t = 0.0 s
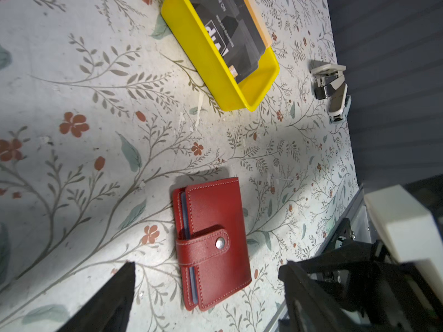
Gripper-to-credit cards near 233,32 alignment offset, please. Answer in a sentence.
Pointing the fingers straight at the credit cards near 233,32 calls for a shift of 2.5 cm to the right and 11.5 cm up.
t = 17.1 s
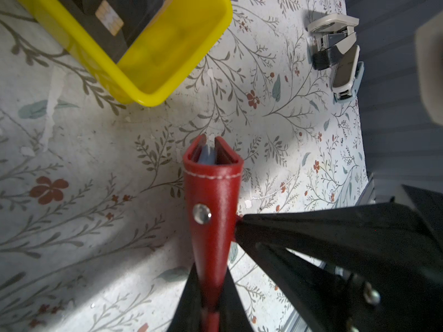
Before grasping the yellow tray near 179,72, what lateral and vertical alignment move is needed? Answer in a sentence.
Relative to where the gripper currently aims, the yellow tray near 179,72 lies 1.5 cm to the left and 8.5 cm up.
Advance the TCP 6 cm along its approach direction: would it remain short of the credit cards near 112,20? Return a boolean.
false
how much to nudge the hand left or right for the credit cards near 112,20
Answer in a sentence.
Measured sideways from the fingers, the position of the credit cards near 112,20 is 4.5 cm to the left.
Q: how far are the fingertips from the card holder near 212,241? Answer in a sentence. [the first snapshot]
The card holder near 212,241 is located 7.1 cm from the end effector's fingertips.
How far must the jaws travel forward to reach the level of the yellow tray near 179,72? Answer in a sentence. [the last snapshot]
Looking down the gripper's axis, the fingertips are behind the yellow tray near 179,72 by 4.3 cm.
